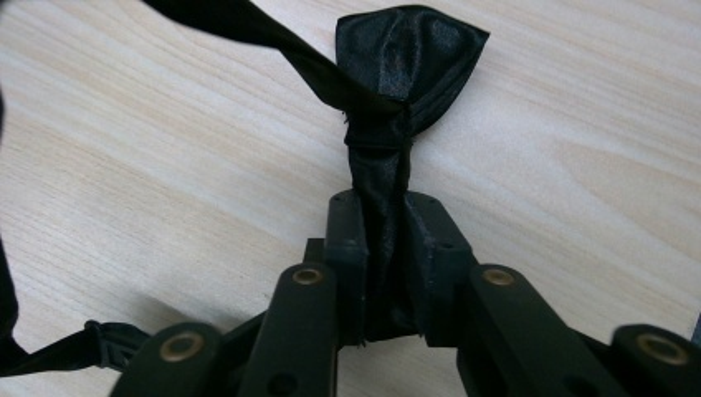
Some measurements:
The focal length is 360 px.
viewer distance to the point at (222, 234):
12.0 centimeters
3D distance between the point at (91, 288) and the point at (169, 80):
7.6 centimeters
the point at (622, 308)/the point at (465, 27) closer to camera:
the point at (465, 27)
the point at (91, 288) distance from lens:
11.9 centimeters
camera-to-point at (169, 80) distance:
12.7 centimeters
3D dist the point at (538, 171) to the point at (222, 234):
10.7 centimeters
